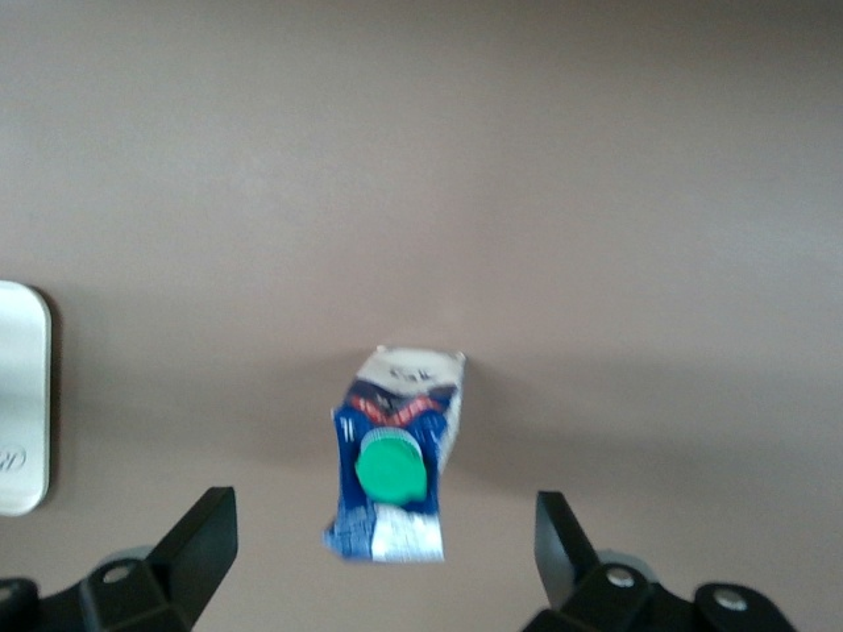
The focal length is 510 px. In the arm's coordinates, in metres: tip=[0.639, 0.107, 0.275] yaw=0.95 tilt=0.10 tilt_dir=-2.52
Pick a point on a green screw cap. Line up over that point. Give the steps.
Green screw cap: pixel (390, 464)
Spot straight below the gripper: (419, 420)
Offset right in the image: about -0.012 m
Offset up in the image: about -0.016 m
Image right, in the arm's axes = (cos(yaw), sin(yaw)) = (cos(0.95), sin(0.95)) = (0.582, 0.813)
Image up, in the arm's axes = (-sin(yaw), cos(yaw)) = (-0.813, 0.582)
Move = offset right * image right + offset up * image up = -0.012 * (0.582, 0.813) + (-0.016) * (-0.813, 0.582) = (0.006, -0.019) m
Target = tip + move = (0.639, 0.107) + (0.006, -0.019) = (0.645, 0.088) m
Distance to move = sqrt(0.006^2 + (-0.019)^2) = 0.01992 m
Lined up before the move (within 0.02 m)? 0.01992 < 0.02, so yes
